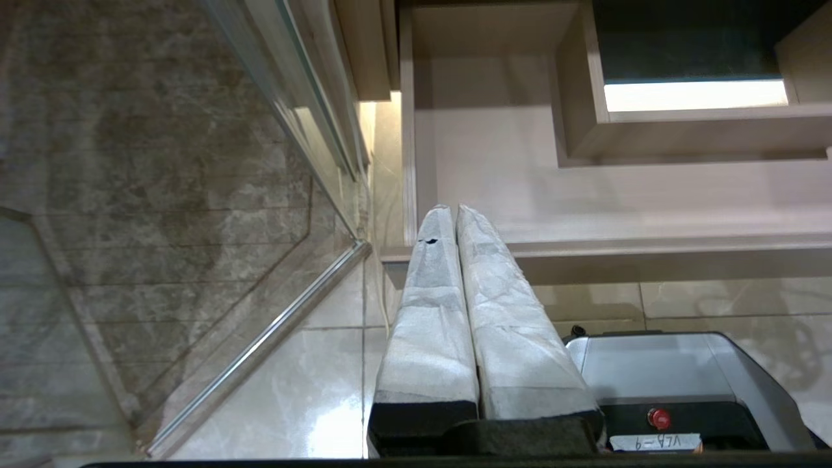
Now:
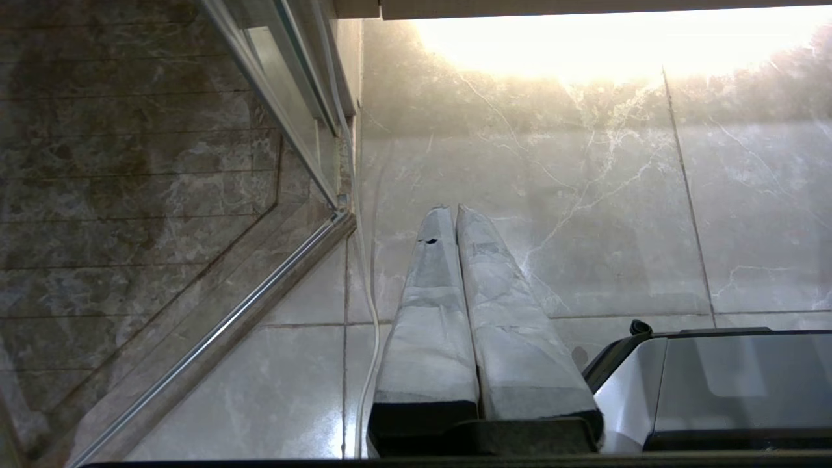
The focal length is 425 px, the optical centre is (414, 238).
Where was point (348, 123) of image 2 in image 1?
[365, 170]
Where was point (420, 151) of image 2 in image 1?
hidden
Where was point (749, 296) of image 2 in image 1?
[672, 305]
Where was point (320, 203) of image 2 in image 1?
[344, 234]
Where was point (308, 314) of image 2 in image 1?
[334, 319]
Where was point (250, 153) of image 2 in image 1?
[287, 193]
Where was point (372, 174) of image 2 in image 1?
[382, 209]
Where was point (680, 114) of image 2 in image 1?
hidden
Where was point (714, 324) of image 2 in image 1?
[644, 326]
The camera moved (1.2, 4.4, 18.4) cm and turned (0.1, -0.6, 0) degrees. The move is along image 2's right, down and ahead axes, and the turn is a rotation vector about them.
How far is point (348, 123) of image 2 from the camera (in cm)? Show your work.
Same point in image 1: (365, 170)
Lens distortion: small
Corrected for the turn = (365, 170) rotated by (-0.1, 0.6, 0) degrees = (370, 171)
Shift in y = 171 − 123 = 48 px
Pixels from centre = 171 − 238 = -67 px
Depth = (focal length × move down − pixels from centre × move ahead) / shift = (425 × 4.4 − (-67) × 18.4) / 48 = (1870 − (-1232.8)) / 48 = 3102.8 / 48 = 64.6 cm
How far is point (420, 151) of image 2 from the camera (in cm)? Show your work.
Same point in image 1: hidden, so can't triangulate
Depth ≈ 67.6 cm
